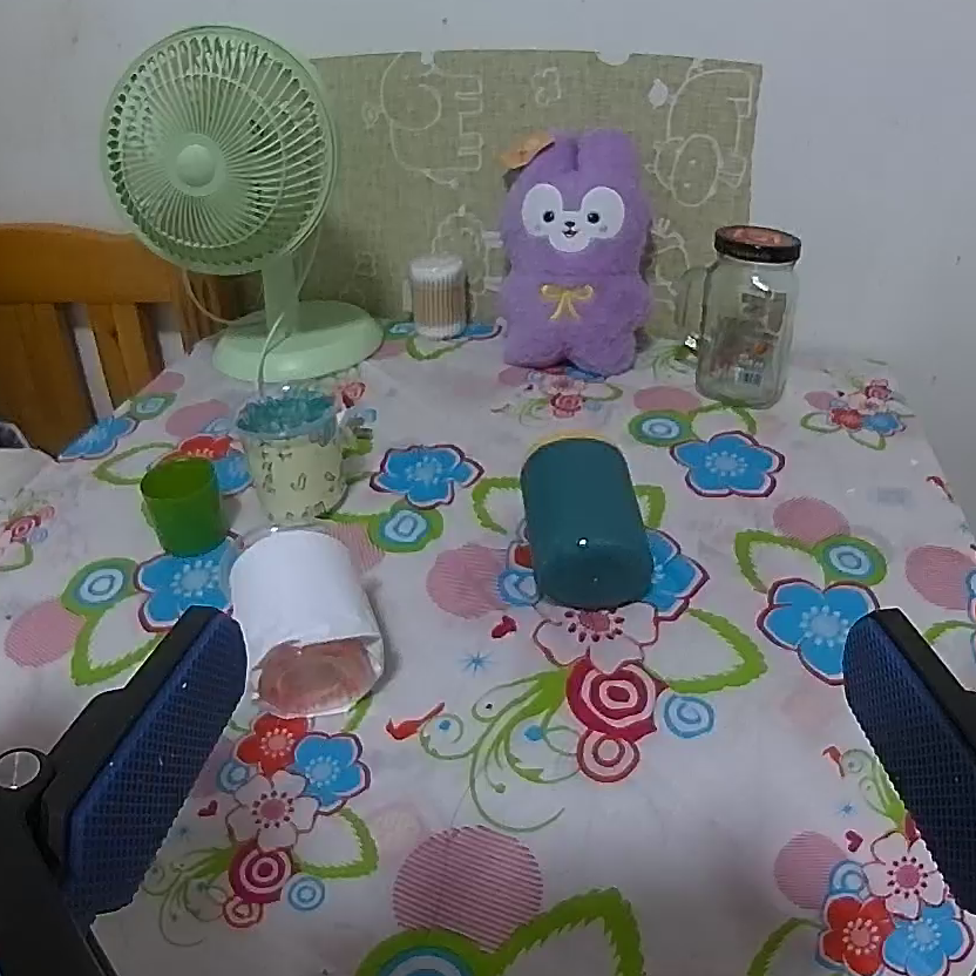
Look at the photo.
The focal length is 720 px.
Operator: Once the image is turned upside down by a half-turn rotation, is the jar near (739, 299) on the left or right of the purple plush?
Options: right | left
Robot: left
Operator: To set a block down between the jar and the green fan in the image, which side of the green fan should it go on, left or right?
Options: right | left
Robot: right
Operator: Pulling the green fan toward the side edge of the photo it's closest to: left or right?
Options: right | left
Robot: left
